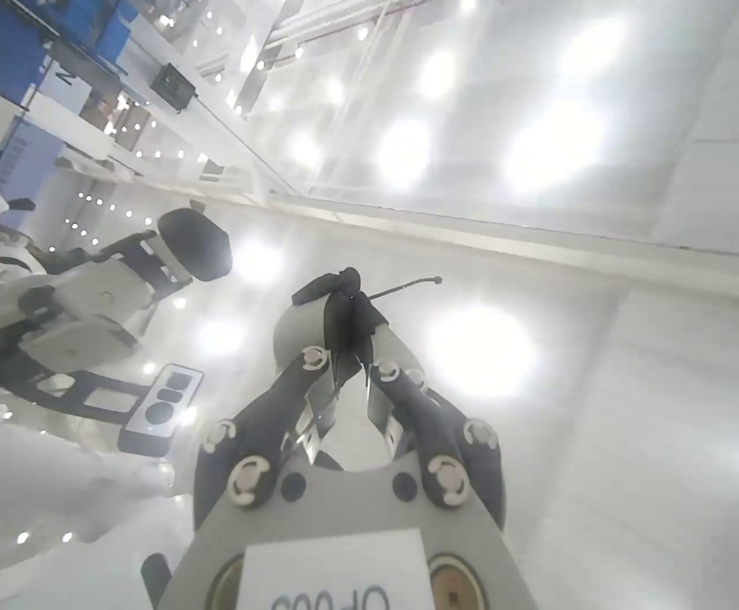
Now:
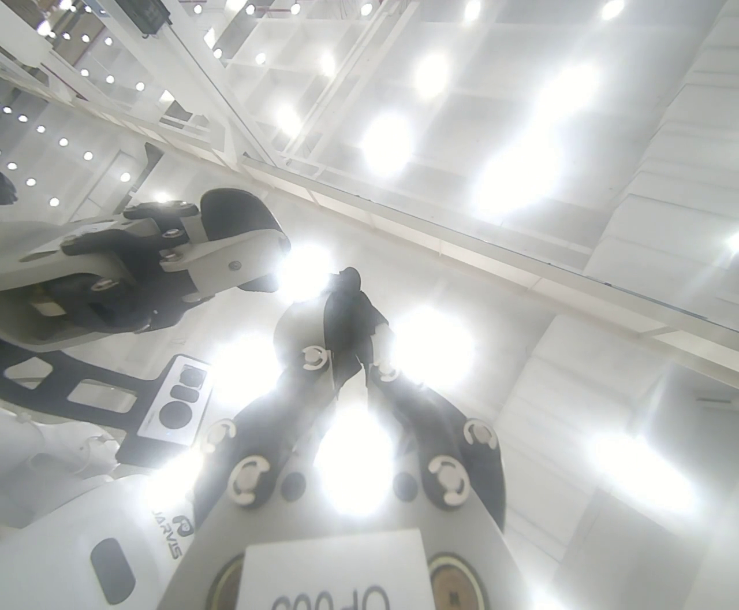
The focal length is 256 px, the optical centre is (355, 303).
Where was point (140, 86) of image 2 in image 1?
[180, 154]
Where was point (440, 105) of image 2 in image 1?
[450, 101]
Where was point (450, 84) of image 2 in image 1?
[457, 78]
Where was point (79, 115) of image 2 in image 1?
[139, 189]
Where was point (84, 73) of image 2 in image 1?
[139, 154]
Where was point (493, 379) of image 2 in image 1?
[562, 375]
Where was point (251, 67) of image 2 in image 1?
[268, 114]
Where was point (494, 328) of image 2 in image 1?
[552, 318]
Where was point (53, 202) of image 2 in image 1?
hidden
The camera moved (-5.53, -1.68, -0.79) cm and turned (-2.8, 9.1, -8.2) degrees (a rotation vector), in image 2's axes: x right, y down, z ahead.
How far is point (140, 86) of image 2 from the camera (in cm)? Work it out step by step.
Match in image 1: (180, 154)
Lens distortion: small
With the camera's turn undone = (180, 154) rotated by (2.8, -9.1, 8.2) degrees = (134, 84)
Parallax in x = 134 - 140 = -6 px, too small to triangulate
Depth ≈ 514.5 cm
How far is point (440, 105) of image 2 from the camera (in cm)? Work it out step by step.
Match in image 1: (450, 101)
Lens distortion: small
With the camera's turn undone = (450, 101) rotated by (2.8, -9.1, 8.2) degrees = (436, 104)
Parallax in x = 436 - 440 = -4 px, too small to triangulate
Depth ≈ 400.9 cm
